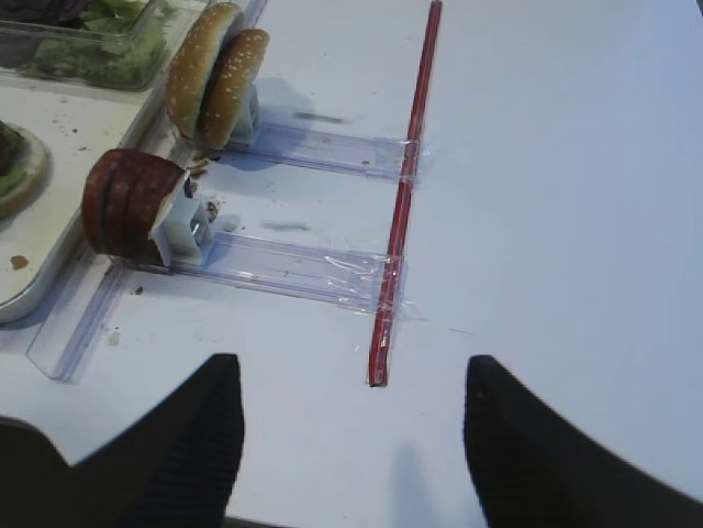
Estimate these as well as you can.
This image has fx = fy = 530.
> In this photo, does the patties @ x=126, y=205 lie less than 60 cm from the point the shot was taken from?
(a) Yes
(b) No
a
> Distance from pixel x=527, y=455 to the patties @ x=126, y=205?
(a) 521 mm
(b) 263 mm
b
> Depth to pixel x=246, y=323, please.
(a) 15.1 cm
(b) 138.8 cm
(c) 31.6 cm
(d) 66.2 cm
c
